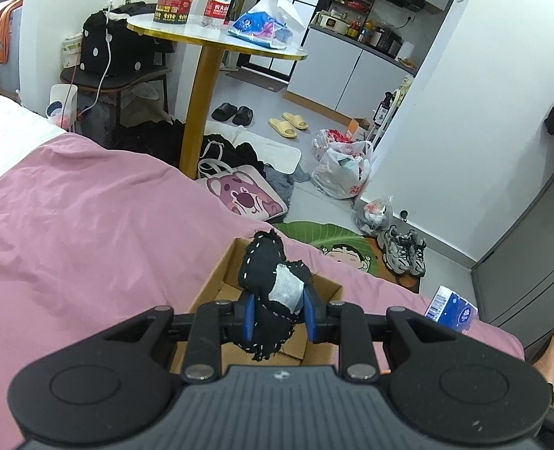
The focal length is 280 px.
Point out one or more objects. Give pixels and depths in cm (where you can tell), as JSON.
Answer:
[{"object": "round table", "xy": [217, 39], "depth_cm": 49.7}, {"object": "tissue pack", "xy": [450, 309], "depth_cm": 16.0}, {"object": "open cardboard box", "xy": [217, 285]}, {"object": "black stitched cloth toy", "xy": [268, 274], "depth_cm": 13.7}]

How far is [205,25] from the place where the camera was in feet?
1.92

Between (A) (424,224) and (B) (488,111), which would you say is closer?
(B) (488,111)

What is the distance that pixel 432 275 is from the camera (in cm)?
129.5

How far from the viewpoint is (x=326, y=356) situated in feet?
0.92

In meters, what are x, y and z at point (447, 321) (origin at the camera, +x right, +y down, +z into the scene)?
(0.119, 0.068, 0.158)

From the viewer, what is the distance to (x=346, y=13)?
77.92 inches

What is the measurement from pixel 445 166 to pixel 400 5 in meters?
1.90

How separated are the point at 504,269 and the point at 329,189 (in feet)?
3.67

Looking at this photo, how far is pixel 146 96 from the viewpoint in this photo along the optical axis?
4.048 feet

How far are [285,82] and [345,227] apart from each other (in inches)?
80.38

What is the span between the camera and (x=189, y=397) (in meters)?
0.05

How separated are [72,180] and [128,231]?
179 mm

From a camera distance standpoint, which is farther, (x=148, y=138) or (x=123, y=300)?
(x=148, y=138)

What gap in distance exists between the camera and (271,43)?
1.791 feet

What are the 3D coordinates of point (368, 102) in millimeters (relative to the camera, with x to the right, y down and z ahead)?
(791, -1067, 2143)

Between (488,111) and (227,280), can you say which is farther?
(488,111)

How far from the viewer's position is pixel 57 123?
0.76 m
